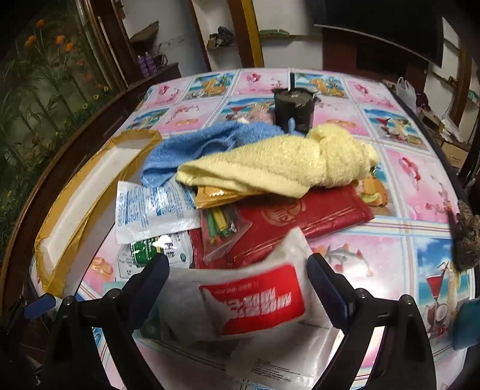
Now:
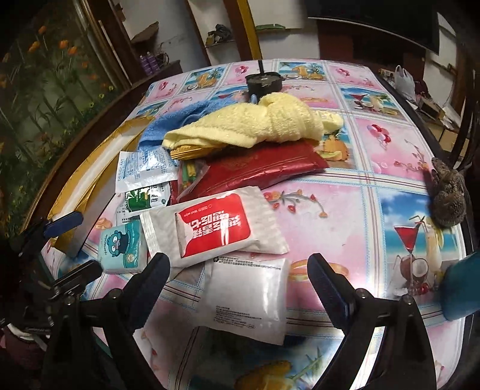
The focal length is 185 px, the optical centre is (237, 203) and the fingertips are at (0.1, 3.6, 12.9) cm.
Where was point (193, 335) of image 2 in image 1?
out of view
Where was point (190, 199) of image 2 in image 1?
[225, 267]
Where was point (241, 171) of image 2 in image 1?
[288, 228]
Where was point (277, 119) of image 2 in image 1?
[334, 164]
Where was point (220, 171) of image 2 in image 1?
[262, 227]
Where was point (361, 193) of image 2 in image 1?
[401, 244]
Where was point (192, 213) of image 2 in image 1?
[230, 290]
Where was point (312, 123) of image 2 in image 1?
[364, 166]
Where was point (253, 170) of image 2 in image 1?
[302, 227]
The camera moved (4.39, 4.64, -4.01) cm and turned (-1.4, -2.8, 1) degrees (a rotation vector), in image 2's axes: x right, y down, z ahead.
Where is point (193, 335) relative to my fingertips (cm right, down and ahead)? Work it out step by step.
Same point in image 1: out of view, so can't triangulate
Depth ≈ 12.3 cm
Right of the camera ≈ -3.8 cm
Down from the camera ≈ 11.1 cm
From the fingertips = (right, down, depth) - fingertips = (-3.8, 11.1, 12.3) - (0.1, 3.6, 12.9) = (-3.9, 7.5, -0.6) cm
Between the fingers? no
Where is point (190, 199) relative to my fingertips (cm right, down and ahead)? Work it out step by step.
Same point in image 1: (225, 267)
Lens distortion: small
Without the rotation = (225, 267) rotated by (1.4, 2.8, -1) degrees = (235, 262)
Shift in y = 262 - 199 = 63 px
Pixels from centre = 262 - 203 = 59 px
Depth = (focal length * move down - pixels from centre * move ahead) / shift = (185 * 4.64 - 59 * (-4.01)) / 63 = (858.4 - (-236.59)) / 63 = 1094.99 / 63 = 17.4 cm
Right of the camera ≈ -4.6 cm
Down from the camera ≈ -0.4 cm
From the fingertips = (right, down, depth) - fingertips = (-4.6, -0.4, 17.4) - (0.1, 3.6, 12.9) = (-4.7, -4.0, 4.5) cm
Between the fingers? no
